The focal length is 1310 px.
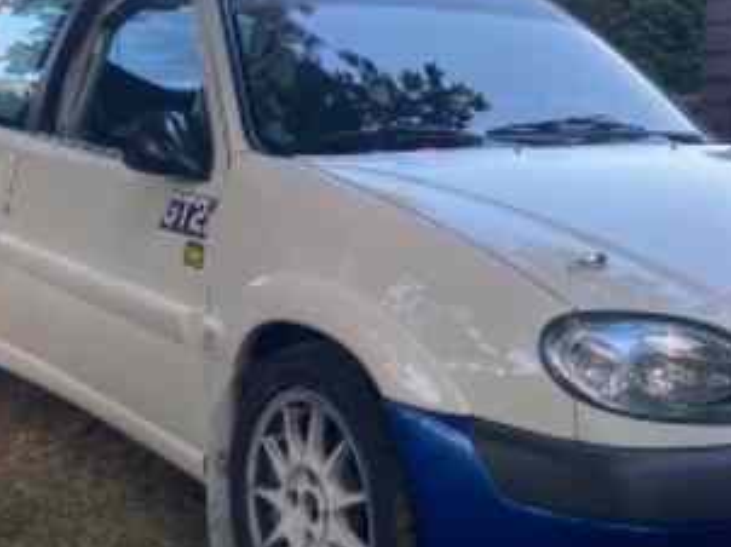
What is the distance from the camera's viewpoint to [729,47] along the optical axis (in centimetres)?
1299

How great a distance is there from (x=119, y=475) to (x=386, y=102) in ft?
5.12

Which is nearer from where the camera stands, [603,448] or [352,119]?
[603,448]

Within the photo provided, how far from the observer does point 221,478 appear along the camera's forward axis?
131 inches

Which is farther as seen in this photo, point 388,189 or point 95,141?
point 95,141

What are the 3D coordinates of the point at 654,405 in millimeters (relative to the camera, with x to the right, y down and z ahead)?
(542, 245, 2469)

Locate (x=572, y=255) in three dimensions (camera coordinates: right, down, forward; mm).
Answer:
(421, -38, 2665)

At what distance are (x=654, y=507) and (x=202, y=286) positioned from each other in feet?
4.57

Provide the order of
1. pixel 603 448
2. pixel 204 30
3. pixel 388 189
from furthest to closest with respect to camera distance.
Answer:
pixel 204 30, pixel 388 189, pixel 603 448

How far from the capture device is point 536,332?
252 cm

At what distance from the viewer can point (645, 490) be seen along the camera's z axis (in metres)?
2.39

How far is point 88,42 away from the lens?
421cm

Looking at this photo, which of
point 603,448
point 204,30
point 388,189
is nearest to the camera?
point 603,448

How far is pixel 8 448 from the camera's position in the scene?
450 cm

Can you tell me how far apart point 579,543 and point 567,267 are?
0.53m

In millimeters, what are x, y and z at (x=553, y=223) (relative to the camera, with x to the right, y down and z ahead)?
(405, -108, 2822)

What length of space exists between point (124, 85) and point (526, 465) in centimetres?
201

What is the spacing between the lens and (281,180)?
3155 millimetres

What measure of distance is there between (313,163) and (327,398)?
2.01ft

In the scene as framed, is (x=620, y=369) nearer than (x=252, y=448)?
Yes

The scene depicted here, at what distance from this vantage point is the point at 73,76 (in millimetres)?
4194

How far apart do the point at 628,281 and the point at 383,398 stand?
0.55 metres

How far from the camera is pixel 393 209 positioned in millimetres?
2864
